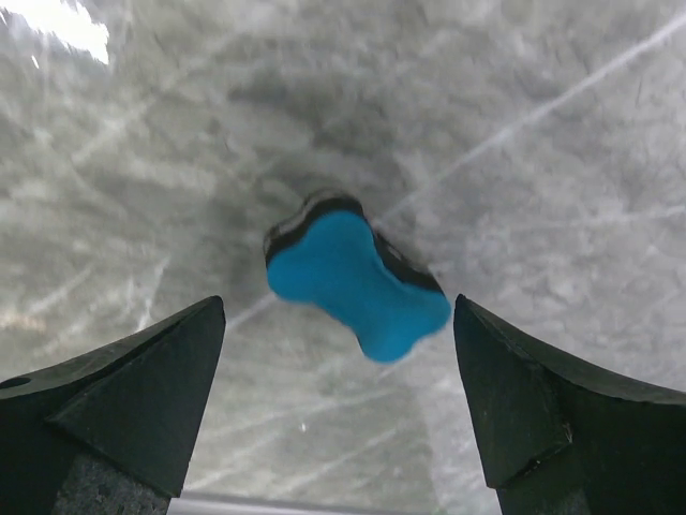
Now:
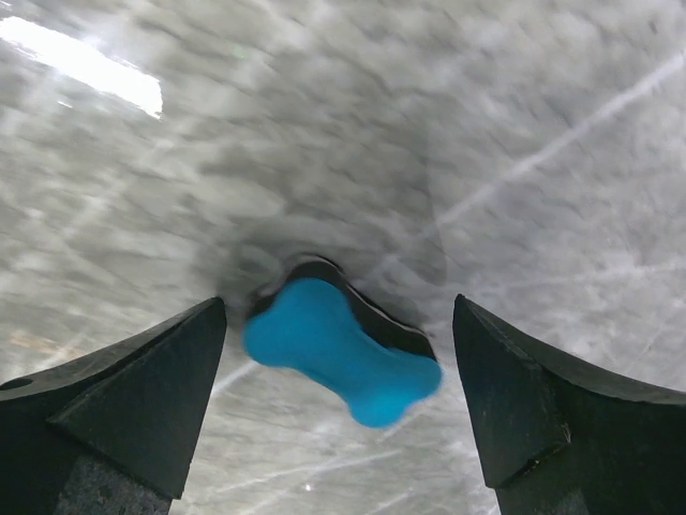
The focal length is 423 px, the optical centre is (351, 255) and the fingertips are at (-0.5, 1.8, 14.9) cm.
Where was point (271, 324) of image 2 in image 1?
[295, 259]
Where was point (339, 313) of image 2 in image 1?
[363, 248]
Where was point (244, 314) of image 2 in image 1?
[260, 253]
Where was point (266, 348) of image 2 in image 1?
[288, 283]
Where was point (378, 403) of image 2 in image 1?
[390, 339]
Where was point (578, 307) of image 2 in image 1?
[568, 251]
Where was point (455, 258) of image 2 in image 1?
[468, 200]
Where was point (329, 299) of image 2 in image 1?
[356, 234]
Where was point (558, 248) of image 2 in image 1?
[560, 193]
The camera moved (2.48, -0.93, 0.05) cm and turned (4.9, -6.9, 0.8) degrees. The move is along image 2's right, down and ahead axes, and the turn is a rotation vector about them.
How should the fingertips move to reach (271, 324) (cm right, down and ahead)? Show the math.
Same point in image 1: (295, 259)
Lens distortion: small
With the camera's turn undone = (295, 259) rotated by (-4.9, 6.9, -0.8) degrees = (346, 296)
Disparity in x = 346 - 271 = 75 px
Pixels from centre = 346 - 351 = -5 px
Depth = (focal length * move right - pixels from centre * move ahead) / disparity = (423 * 2.48 - (-5) * 0.05) / 75 = (1049.04 - (-0.25)) / 75 = 1049.29 / 75 = 14.0 cm
Right of the camera = (x - centre x) * depth / focal length = (271 - 351) * 14.0 / 423 = -2.6 cm
Down from the camera = (y - centre y) * depth / focal length = (324 - 255) * 14.0 / 423 = 2.3 cm
From the fingertips = (right, down, depth) - fingertips = (-2.6, 2.3, 14.0) - (-0.5, 1.8, 14.9) = (-2.1, 0.5, -0.9) cm
If I closed now, would that point be between the fingertips? maybe
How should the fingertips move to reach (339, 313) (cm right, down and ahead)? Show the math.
Same point in image 1: (363, 248)
Lens distortion: small
With the camera's turn undone = (363, 248) rotated by (-4.9, 6.9, -0.8) degrees = (415, 284)
Disparity in x = 415 - 339 = 76 px
Pixels from centre = 415 - 351 = 64 px
Depth = (focal length * move right - pixels from centre * move ahead) / disparity = (423 * 2.48 - 64 * 0.05) / 76 = (1049.04 - 3.2) / 76 = 1045.84 / 76 = 13.8 cm
Right of the camera = (x - centre x) * depth / focal length = (339 - 351) * 13.8 / 423 = -0.4 cm
Down from the camera = (y - centre y) * depth / focal length = (313 - 255) * 13.8 / 423 = 1.9 cm
From the fingertips = (right, down, depth) - fingertips = (-0.4, 1.9, 13.8) - (-0.5, 1.8, 14.9) = (0.1, 0.1, -1.1) cm
If I closed now, would that point be between the fingertips? yes
